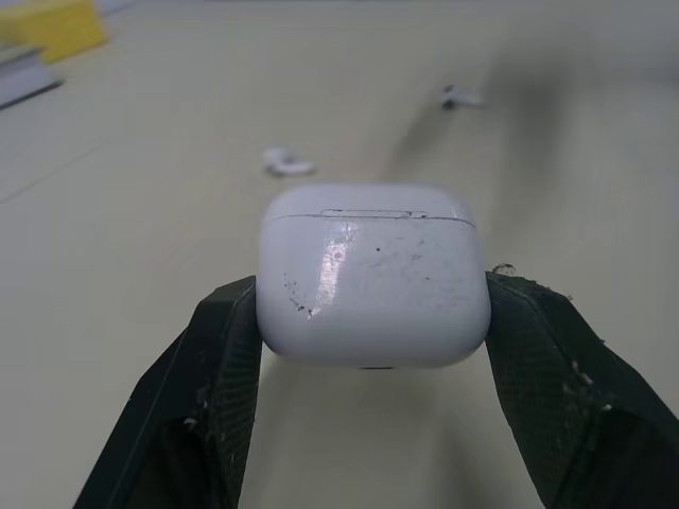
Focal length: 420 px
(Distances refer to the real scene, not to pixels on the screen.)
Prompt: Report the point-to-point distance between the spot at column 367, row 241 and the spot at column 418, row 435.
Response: 5.1 cm

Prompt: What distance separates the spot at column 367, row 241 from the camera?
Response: 8.8 cm

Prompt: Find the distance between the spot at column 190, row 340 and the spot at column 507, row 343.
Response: 6.0 cm

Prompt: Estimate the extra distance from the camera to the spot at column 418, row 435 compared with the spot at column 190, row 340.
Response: 3.3 cm

